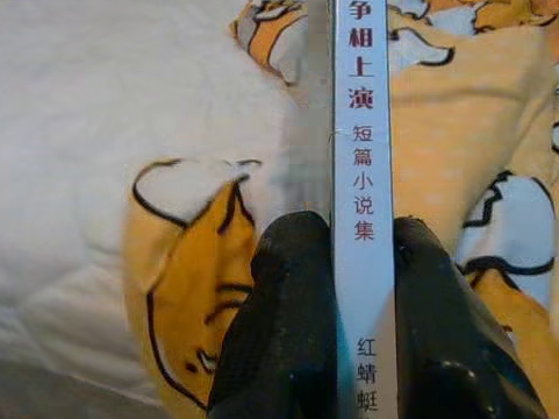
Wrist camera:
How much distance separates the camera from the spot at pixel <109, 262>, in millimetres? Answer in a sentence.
The camera is separated from the spot at pixel <109, 262> by 392 millimetres.
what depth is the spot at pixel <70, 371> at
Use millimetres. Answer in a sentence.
From where the picture was taken, the spot at pixel <70, 371> is about 408 millimetres away.
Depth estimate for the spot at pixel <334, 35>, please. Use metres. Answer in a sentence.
In this image, the depth of the spot at pixel <334, 35> is roughly 0.088 metres.
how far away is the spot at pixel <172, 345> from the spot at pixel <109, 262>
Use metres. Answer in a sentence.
A string stretched from the spot at pixel <109, 262> to the spot at pixel <172, 345> would measure 0.095 metres.
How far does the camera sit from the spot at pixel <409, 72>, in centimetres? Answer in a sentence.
The spot at pixel <409, 72> appears at a camera distance of 42.8 centimetres.
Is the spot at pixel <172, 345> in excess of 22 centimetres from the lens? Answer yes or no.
Yes
